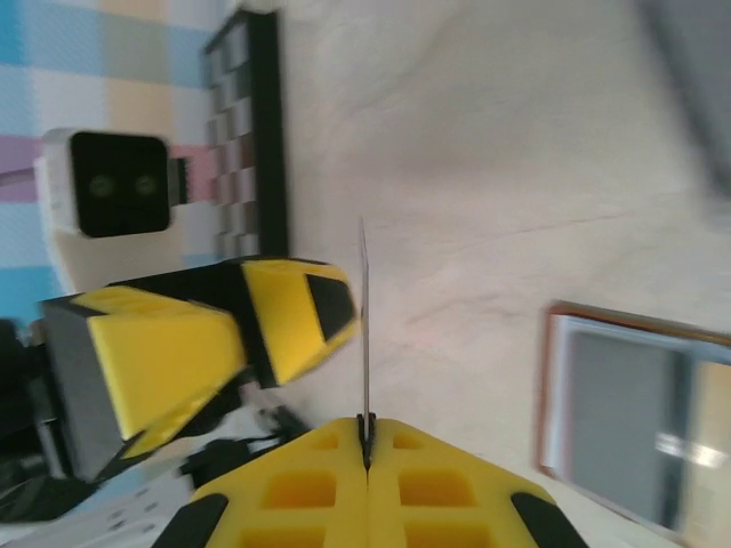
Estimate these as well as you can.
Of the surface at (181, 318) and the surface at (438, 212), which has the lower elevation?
The surface at (438, 212)
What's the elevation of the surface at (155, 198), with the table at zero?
7.8 in
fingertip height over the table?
7.3 in
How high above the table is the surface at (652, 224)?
0.0 in
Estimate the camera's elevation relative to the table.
9.2 in
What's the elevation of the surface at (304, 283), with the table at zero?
6.0 in
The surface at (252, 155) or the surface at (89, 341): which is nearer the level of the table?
The surface at (252, 155)
